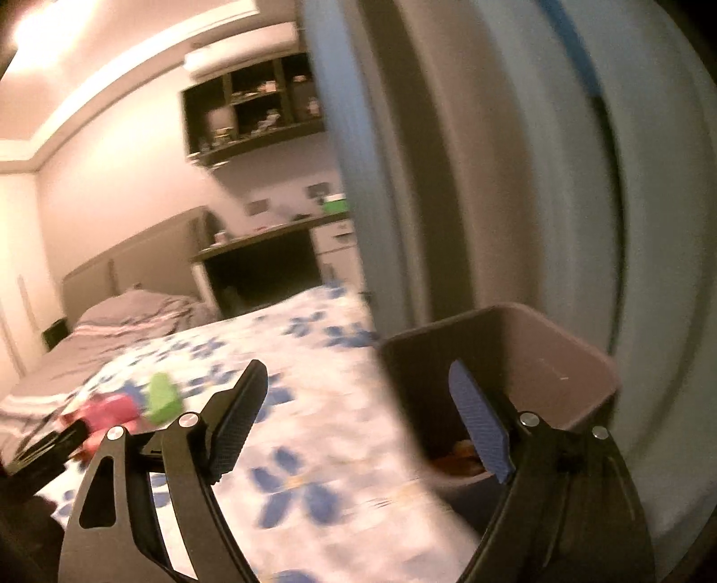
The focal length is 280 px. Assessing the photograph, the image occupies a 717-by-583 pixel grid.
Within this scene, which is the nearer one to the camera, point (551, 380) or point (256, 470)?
point (256, 470)

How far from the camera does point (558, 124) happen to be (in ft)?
0.606

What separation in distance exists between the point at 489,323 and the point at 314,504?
324 millimetres

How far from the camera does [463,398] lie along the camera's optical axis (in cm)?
9.4

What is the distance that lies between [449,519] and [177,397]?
1.333ft

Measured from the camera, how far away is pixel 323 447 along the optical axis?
0.837 ft

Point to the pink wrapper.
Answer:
(109, 411)

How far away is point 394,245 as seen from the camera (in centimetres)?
60.4

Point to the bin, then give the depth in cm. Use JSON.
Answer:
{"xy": [515, 359], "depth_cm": 35.4}

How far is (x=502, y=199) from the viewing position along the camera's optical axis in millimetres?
319

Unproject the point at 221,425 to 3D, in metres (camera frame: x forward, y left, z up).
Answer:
(0.070, 0.041, -0.040)

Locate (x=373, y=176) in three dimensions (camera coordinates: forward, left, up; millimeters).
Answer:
(622, -41, 281)

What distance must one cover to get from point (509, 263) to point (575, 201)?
155 millimetres

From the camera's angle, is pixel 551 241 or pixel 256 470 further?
pixel 551 241

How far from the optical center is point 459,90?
0.285m

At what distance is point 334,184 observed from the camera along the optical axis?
1.881 meters

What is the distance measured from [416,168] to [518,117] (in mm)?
189

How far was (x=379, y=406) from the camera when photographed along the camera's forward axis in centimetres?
28.7

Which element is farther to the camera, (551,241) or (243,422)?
(551,241)
